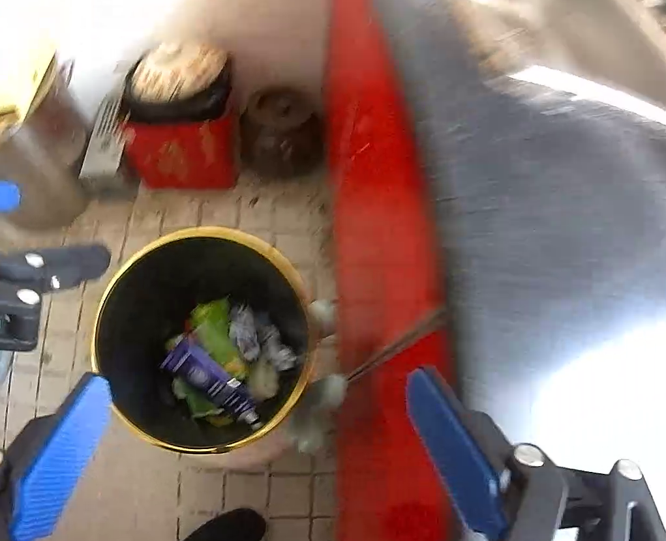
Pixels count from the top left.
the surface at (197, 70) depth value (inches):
29.1
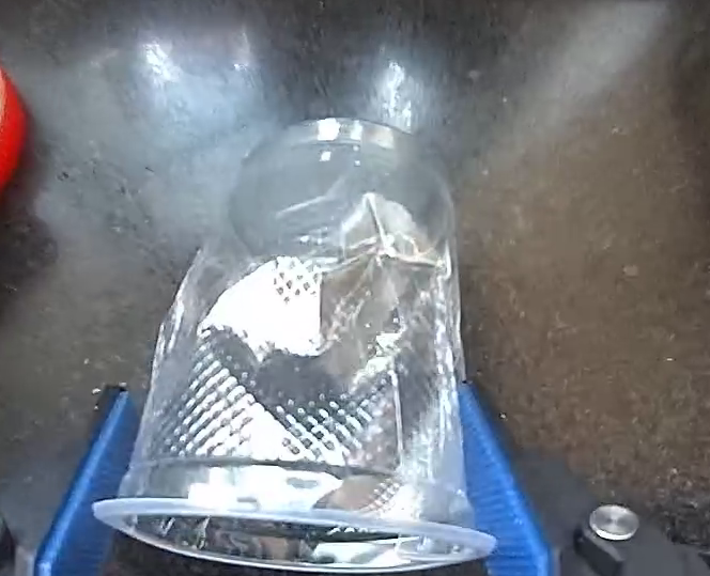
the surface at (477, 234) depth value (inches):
6.3
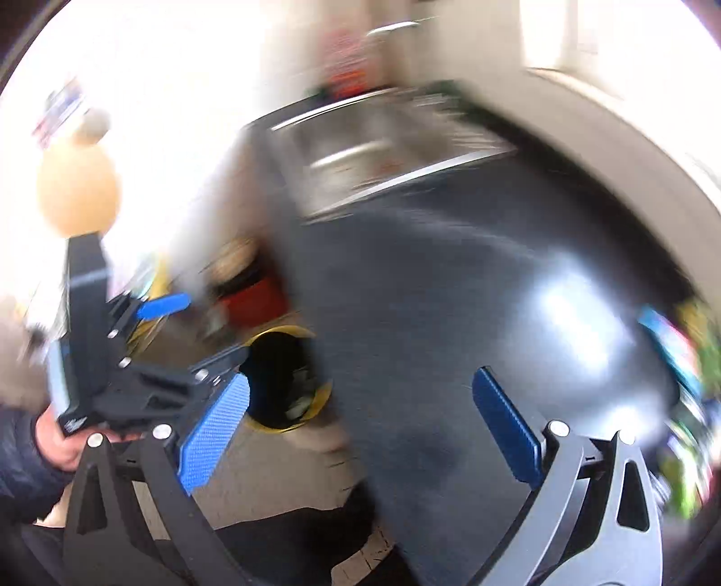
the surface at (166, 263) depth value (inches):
40.5
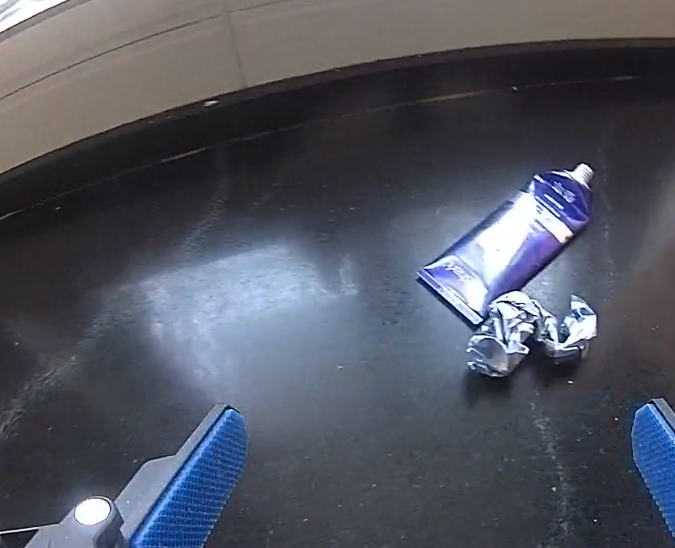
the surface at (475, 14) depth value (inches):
15.2
